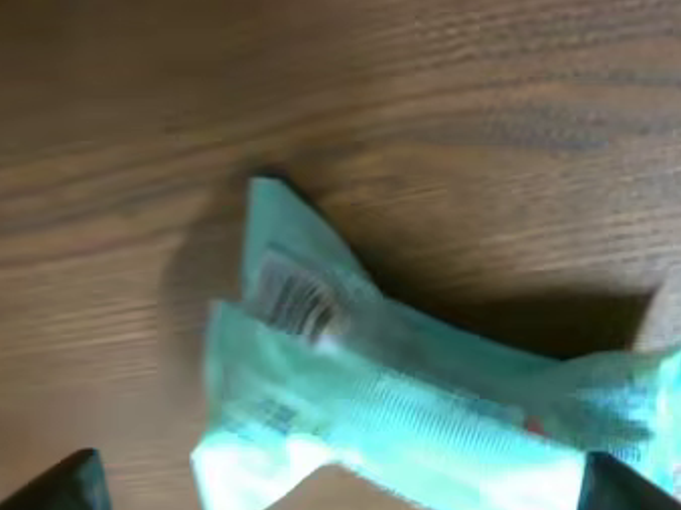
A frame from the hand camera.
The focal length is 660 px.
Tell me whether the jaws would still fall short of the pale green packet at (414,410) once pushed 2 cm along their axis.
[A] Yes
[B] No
[A] Yes
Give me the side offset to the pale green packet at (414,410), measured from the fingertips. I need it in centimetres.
Right by 1.4 cm
